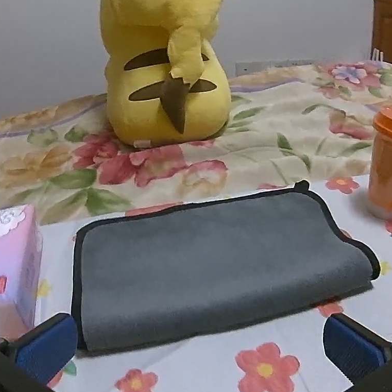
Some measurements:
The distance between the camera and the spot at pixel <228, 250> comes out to 40 centimeters.
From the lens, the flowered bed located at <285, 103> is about 83 centimeters away.
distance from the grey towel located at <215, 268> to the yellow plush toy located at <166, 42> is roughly 41 centimeters
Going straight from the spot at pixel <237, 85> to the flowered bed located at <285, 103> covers 15 centimeters.
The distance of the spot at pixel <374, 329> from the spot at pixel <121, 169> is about 45 centimeters.
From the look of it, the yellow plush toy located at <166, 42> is 61 centimeters from the camera.
